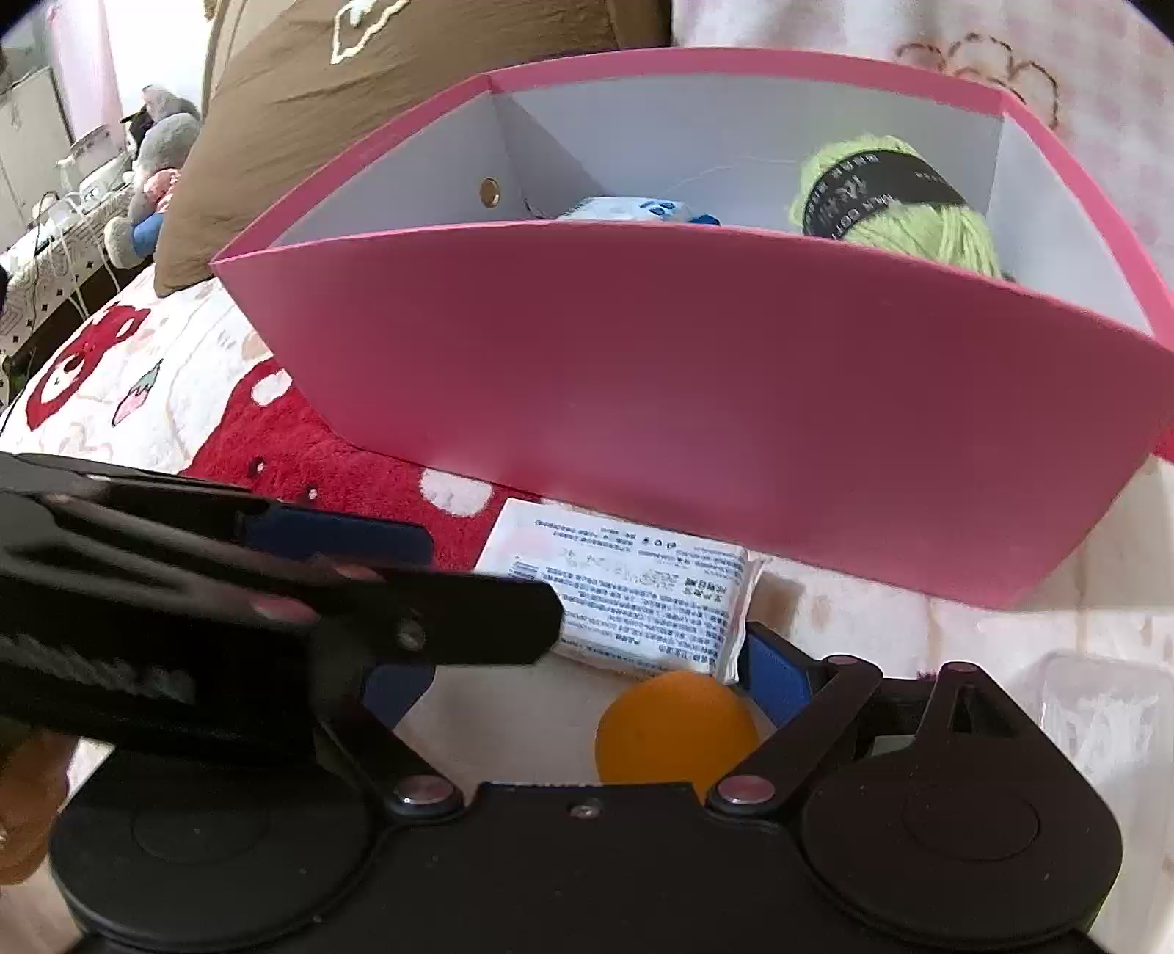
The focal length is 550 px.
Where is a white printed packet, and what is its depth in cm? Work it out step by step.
Location: (630, 587)
Opposite edges: (594, 666), (627, 523)
Apparent size = sqrt((627 - 594)^2 + (666 - 523)^2) = 147 px
Physical size ≈ 4.3 cm
Distance from the camera = focal length * physical size / apparent size = 550 * 4.3 / 147 = 16.1 cm
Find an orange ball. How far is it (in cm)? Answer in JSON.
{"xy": [676, 726], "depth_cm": 11.6}
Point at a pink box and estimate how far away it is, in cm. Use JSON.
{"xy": [698, 410], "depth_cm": 12.4}
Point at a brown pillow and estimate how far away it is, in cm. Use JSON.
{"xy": [366, 96], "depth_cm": 30.4}
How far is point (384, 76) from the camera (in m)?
0.289
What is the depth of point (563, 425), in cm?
15.3
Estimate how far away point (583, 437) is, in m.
0.154
